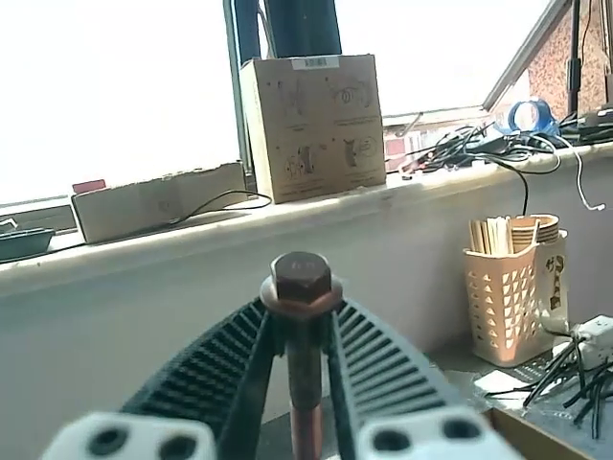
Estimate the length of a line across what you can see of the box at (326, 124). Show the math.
Actual size ≈ 19.5 cm
Edge pixels: (249, 133), (380, 118)
Apparent size = √((380 - 249)² + (133 - 118)²) = 132 px
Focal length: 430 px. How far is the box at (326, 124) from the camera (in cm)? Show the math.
Depth = focal length × actual size / apparent size = 430 × 19.5 / 132 = 63.5 cm
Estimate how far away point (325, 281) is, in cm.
10.8
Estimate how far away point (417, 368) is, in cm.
8.6
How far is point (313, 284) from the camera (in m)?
0.11
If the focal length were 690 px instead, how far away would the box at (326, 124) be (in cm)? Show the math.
Depth = focal length × actual size / apparent size = 690 × 19.5 / 132 = 101.9 cm
